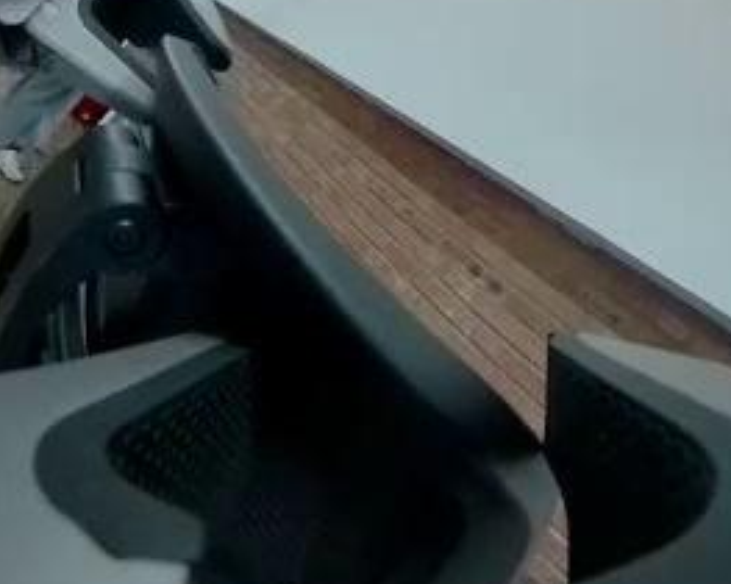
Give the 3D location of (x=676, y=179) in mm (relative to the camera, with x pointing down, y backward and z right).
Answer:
(-201, -774, 693)

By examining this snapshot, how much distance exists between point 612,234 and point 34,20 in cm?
99.2

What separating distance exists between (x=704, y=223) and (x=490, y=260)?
0.529 metres

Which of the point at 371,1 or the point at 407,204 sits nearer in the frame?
the point at 407,204

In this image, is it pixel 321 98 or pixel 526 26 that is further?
pixel 321 98

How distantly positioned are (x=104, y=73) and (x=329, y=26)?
182.0 cm

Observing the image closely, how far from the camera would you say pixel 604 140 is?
88.5cm

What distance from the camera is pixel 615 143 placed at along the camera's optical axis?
2.847 ft

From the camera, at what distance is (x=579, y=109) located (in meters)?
0.934

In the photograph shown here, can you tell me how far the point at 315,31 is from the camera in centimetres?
168.2

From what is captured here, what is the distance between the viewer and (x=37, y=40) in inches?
6.14

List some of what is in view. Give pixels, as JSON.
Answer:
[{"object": "backrest", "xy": [318, 337]}]

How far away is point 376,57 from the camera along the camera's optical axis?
1.406 meters

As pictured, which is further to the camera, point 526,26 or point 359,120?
point 359,120

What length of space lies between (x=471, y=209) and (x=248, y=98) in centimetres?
144.1

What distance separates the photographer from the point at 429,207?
124.2cm

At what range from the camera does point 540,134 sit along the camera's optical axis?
0.984 metres

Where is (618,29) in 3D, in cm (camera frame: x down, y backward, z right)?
(-70.0, -90.4, 73.7)
